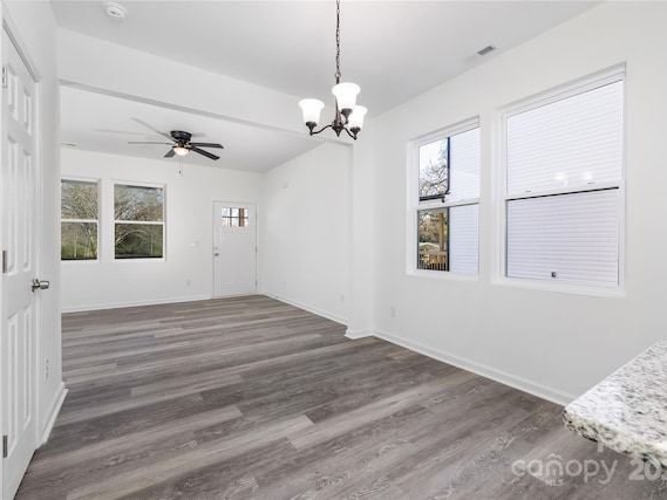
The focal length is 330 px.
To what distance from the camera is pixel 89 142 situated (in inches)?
209

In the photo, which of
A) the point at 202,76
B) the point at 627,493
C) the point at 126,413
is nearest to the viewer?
the point at 627,493

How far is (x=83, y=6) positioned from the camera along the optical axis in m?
2.30

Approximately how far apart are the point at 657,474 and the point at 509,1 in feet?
9.35

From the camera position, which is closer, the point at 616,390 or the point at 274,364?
the point at 616,390

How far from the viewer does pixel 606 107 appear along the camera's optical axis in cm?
224

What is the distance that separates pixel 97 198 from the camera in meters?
5.98

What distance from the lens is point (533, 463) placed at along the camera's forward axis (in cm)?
173

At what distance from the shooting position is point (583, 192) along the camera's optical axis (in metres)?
2.35

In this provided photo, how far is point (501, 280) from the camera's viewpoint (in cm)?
284

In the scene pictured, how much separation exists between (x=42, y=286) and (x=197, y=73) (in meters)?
2.22

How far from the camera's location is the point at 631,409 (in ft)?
1.62

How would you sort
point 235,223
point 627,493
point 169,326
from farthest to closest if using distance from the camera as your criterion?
point 235,223
point 169,326
point 627,493

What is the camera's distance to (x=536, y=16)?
90.2 inches

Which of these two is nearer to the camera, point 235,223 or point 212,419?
point 212,419

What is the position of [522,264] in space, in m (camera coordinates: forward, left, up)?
(2.74, -1.62, -0.12)

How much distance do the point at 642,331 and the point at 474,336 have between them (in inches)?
47.9

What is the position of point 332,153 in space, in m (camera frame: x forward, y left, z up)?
(5.12, 0.01, 1.50)

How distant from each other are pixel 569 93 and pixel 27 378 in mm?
3963

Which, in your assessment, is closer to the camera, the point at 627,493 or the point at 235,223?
the point at 627,493

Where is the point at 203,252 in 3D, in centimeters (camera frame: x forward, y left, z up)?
(696, 272, -5)

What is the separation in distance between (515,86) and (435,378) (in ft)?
8.41

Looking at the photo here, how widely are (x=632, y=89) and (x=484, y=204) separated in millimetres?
1199
